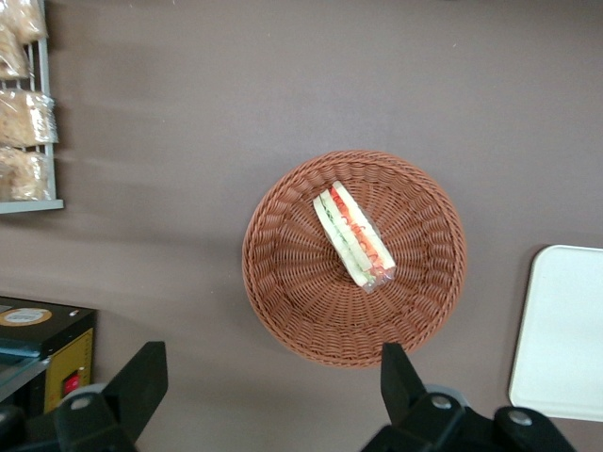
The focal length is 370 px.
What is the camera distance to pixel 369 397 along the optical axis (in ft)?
1.85

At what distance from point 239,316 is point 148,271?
15.1cm

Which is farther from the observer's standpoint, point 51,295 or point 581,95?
point 51,295

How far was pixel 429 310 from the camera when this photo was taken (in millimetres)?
504

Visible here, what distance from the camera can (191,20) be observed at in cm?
49.5

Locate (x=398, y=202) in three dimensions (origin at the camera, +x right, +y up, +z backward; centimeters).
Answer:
(13.1, 3.9, -51.0)

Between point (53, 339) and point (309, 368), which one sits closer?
point (53, 339)

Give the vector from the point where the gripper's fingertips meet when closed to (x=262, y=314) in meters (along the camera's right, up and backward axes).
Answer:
(-0.044, -0.060, -0.333)

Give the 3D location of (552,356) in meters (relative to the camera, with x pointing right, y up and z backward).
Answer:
(0.377, -0.191, -0.551)

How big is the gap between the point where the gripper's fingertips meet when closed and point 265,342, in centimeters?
41.0

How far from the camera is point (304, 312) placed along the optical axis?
53.4 cm

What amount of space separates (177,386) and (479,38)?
670mm

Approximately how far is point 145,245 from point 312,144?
0.932 ft

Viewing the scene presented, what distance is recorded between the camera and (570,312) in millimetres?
542

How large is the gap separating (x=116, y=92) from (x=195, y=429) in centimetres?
52.0

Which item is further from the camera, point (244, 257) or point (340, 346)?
point (340, 346)

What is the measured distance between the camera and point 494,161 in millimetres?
516

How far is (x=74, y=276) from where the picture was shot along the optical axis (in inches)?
21.37

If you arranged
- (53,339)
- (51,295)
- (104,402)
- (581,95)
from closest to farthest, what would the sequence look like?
(104,402)
(53,339)
(581,95)
(51,295)

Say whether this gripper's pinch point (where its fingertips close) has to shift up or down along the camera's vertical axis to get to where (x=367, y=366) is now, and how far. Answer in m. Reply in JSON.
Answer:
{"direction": "down", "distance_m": 0.134}

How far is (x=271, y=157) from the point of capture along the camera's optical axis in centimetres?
51.8

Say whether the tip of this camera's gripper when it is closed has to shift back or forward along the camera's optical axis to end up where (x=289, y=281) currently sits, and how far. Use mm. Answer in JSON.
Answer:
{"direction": "forward", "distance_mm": 365}

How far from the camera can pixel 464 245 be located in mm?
473

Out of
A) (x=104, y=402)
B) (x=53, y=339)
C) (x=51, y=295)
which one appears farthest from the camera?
(x=51, y=295)

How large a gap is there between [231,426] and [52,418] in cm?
53.6

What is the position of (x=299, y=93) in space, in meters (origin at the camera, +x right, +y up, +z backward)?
(-0.007, 0.191, -0.506)

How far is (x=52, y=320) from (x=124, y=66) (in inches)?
14.22
